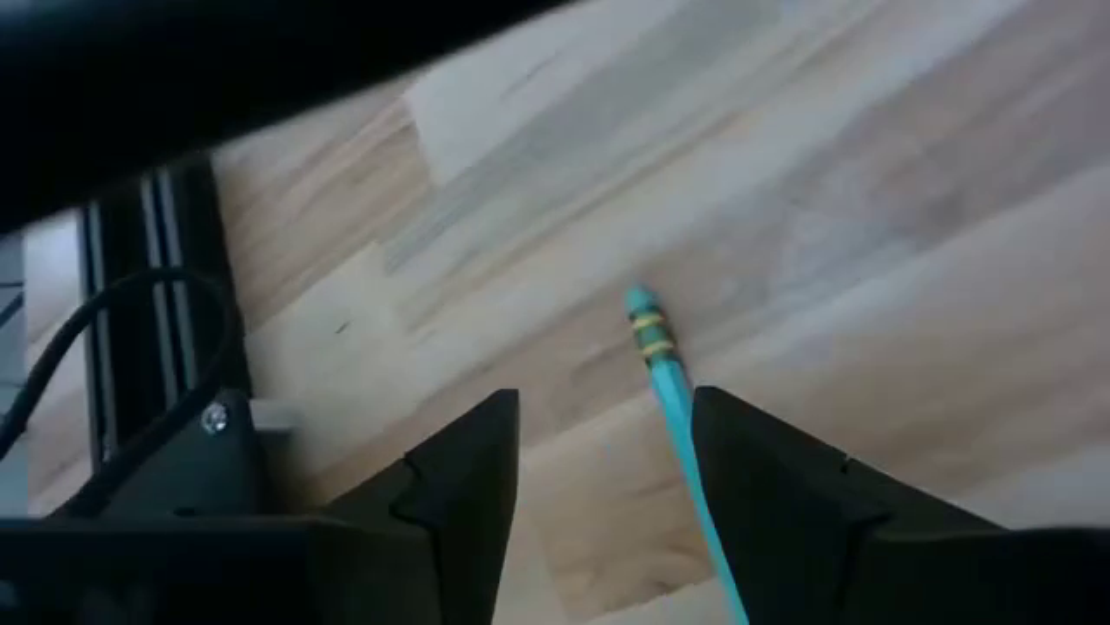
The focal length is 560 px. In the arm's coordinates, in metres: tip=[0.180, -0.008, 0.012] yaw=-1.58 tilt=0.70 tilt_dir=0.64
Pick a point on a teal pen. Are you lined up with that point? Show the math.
Teal pen: pixel (668, 375)
Going straight down, the gripper lands at: (659, 417)
Offset right in the image ≈ 0.003 m
Offset up in the image ≈ 0.010 m
Image right, in the arm's axes = (cos(yaw), sin(yaw)) = (cos(-1.58), sin(-1.58)) = (-0.009, -1.000)
Image up, in the arm's axes = (-sin(yaw), cos(yaw)) = (1.000, -0.009)
Move = offset right × image right + offset up × image up = 0.003 × (-0.009, -1.000) + 0.010 × (1.000, -0.009) = (0.010, -0.003) m
Goal = tip + move = (0.180, -0.008) + (0.010, -0.003) = (0.190, -0.011) m
Distance to move = √(0.010² + (-0.003)²) = 0.010 m
Lined up (within 0.02 m)? 0.010 < 0.02, so yes
